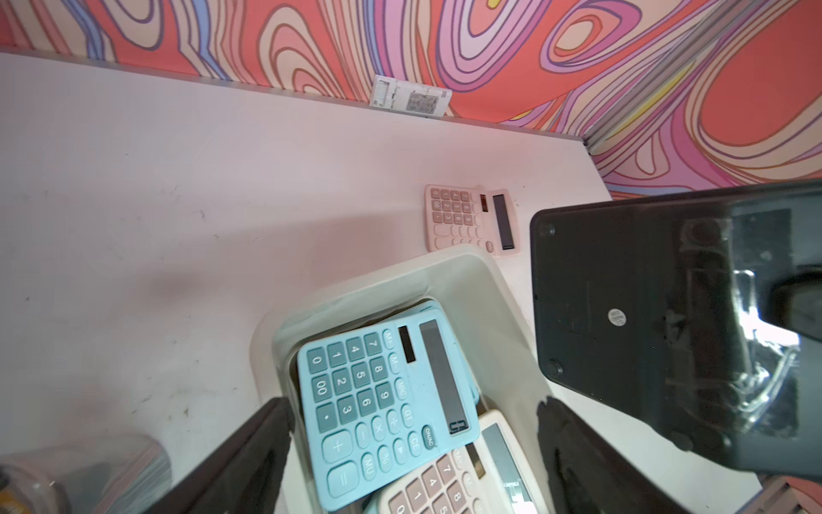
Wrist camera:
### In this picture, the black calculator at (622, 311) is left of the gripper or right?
right

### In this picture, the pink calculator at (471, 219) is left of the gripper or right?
right

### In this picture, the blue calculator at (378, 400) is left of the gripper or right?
left

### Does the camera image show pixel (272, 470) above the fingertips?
no

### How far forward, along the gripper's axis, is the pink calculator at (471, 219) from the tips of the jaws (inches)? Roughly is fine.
15 in

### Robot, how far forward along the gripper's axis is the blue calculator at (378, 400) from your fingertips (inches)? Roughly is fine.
4 in

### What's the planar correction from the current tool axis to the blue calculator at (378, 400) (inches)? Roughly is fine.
1 in left; 5 in down

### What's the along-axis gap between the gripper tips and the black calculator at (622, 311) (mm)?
61 mm

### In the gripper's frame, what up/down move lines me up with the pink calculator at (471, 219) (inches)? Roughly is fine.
3 in down

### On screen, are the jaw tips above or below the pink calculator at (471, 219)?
below

